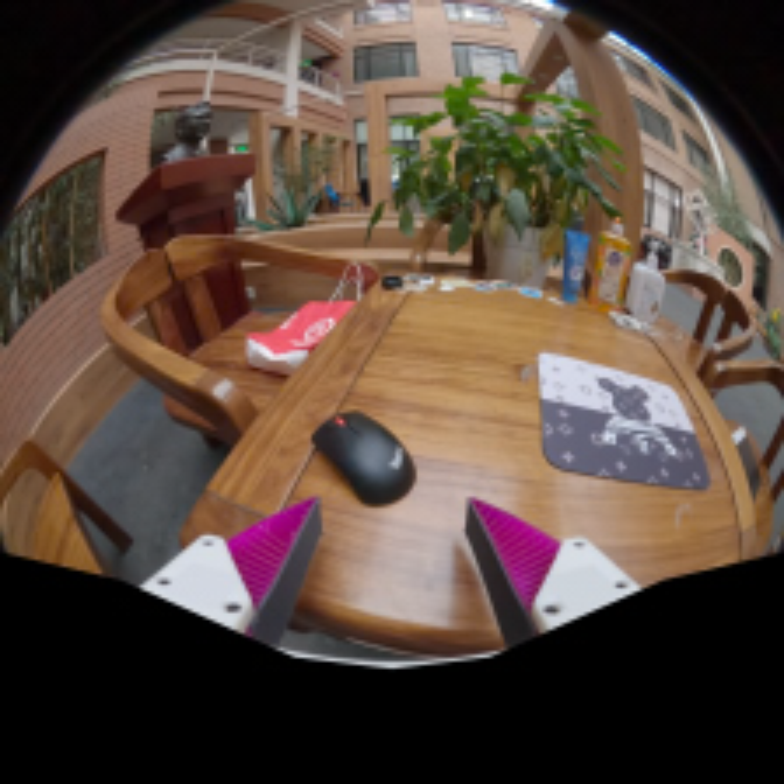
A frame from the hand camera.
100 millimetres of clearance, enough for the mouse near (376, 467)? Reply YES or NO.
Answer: YES
